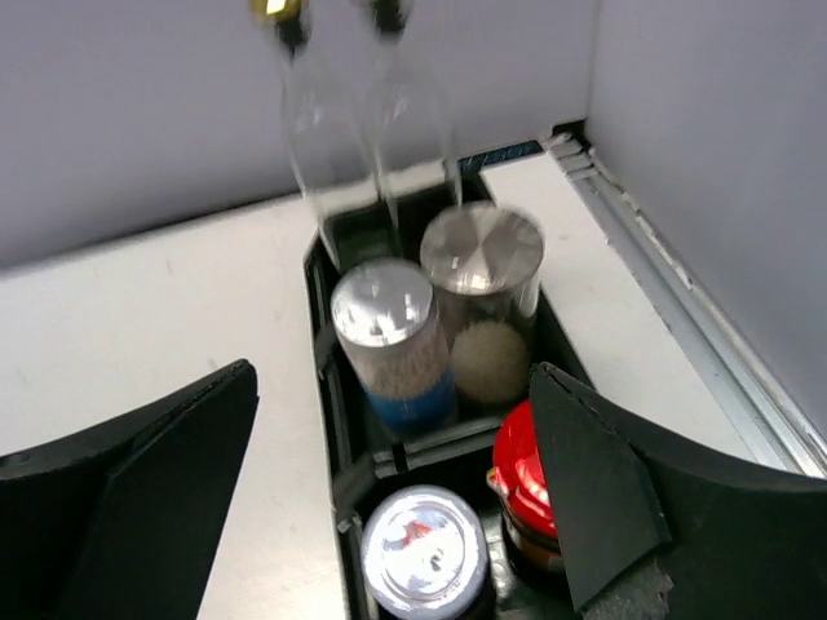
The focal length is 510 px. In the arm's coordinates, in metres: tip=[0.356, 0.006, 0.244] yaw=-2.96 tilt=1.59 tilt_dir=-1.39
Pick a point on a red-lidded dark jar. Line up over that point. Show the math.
Red-lidded dark jar: pixel (527, 481)
Going straight down, the gripper lands at: (450, 518)
Offset right in the image ≈ 0.037 m
Offset up in the image ≈ 0.002 m
Image right, in the arm's axes = (cos(yaw), sin(yaw)) = (cos(-2.96), sin(-2.96)) = (-0.984, -0.181)
Image up, in the arm's axes = (-sin(yaw), cos(yaw)) = (0.181, -0.984)
Move = offset right · image right + offset up · image up = 0.037 · (-0.984, -0.181) + 0.002 · (0.181, -0.984) = (-0.036, -0.009) m
New position = tip + move = (0.356, 0.006) + (-0.036, -0.009) = (0.320, -0.003) m
Distance to move = √((-0.036)² + (-0.009)²) = 0.037 m
Already lined up (within 0.02 m)? 0.037 ≥ 0.02, so no
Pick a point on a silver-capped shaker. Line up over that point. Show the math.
Silver-capped shaker: pixel (485, 297)
Going straight down, the gripper lands at: (450, 518)
Offset right in the image ≈ 0.027 m
Offset up in the image ≈ 0.100 m
Image right, in the arm's axes = (cos(yaw), sin(yaw)) = (cos(-2.96), sin(-2.96)) = (-0.984, -0.181)
Image up, in the arm's axes = (-sin(yaw), cos(yaw)) = (0.181, -0.984)
Move = offset right · image right + offset up · image up = 0.027 · (-0.984, -0.181) + 0.100 · (0.181, -0.984) = (-0.008, -0.103) m
New position = tip + move = (0.356, 0.006) + (-0.008, -0.103) = (0.348, -0.097) m
Distance to move = √((-0.008)² + (-0.103)²) = 0.103 m
Already lined up (within 0.02 m)? 0.103 ≥ 0.02, so no
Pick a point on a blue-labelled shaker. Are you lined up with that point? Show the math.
Blue-labelled shaker: pixel (388, 339)
Going straight down, the gripper lands at: (450, 518)
Offset right in the image ≈ -0.023 m
Offset up in the image ≈ 0.077 m
Image right, in the arm's axes = (cos(yaw), sin(yaw)) = (cos(-2.96), sin(-2.96)) = (-0.984, -0.181)
Image up, in the arm's axes = (-sin(yaw), cos(yaw)) = (0.181, -0.984)
Move = offset right · image right + offset up · image up = -0.023 · (-0.984, -0.181) + 0.077 · (0.181, -0.984) = (0.037, -0.072) m
New position = tip + move = (0.356, 0.006) + (0.037, -0.072) = (0.393, -0.066) m
Distance to move = √(0.037² + (-0.072)²) = 0.081 m
Lined up (within 0.02 m)? 0.081 ≥ 0.02, so no
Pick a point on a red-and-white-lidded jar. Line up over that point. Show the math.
Red-and-white-lidded jar: pixel (424, 549)
Going straight down, the gripper lands at: (450, 518)
Offset right in the image ≈ -0.014 m
Offset up in the image ≈ -0.014 m
Image right, in the arm's axes = (cos(yaw), sin(yaw)) = (cos(-2.96), sin(-2.96)) = (-0.984, -0.181)
Image up, in the arm's axes = (-sin(yaw), cos(yaw)) = (0.181, -0.984)
Move = offset right · image right + offset up · image up = -0.014 · (-0.984, -0.181) + (-0.014) · (0.181, -0.984) = (0.011, 0.016) m
New position = tip + move = (0.356, 0.006) + (0.011, 0.016) = (0.367, 0.022) m
Distance to move = √(0.011² + 0.016²) = 0.019 m
Already lined up (within 0.02 m)? 0.019 < 0.02, so yes
